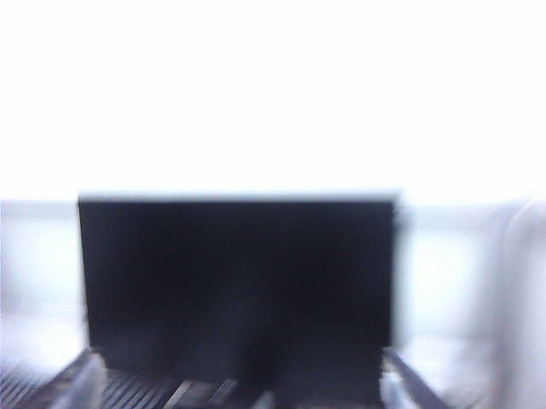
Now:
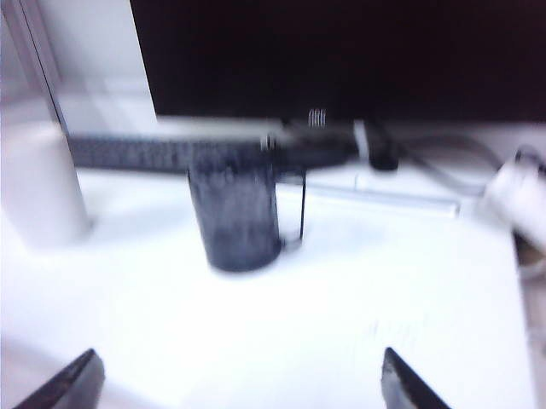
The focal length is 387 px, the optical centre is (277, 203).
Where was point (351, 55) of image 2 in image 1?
[254, 352]
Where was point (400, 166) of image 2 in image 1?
out of view
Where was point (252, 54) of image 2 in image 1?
[180, 340]
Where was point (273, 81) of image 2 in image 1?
[195, 361]
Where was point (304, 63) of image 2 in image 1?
[219, 352]
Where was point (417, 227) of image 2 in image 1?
out of view
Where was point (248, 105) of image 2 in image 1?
[173, 375]
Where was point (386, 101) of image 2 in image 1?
[280, 386]
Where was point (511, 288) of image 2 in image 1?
out of view
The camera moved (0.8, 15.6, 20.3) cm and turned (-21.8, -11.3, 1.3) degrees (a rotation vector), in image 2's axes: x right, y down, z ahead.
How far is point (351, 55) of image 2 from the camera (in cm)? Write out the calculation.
In image 1: (254, 352)
Lens distortion: small
Corrected for the turn = (254, 352) rotated by (21.8, 11.3, -1.3) degrees = (332, 198)
Shift in y = 198 - 55 = 143 px
Pixels from centre = 198 - 203 = -5 px
Depth = (focal length · move down - pixels from centre · move ahead) / shift = (387 · 15.6 - (-5) · 20.3) / 143 = (6037.2 - (-101.5)) / 143 = 6138.7 / 143 = 42.9 cm
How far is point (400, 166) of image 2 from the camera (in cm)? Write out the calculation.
In image 1: out of view, so can't triangulate
Depth ≈ 54.0 cm
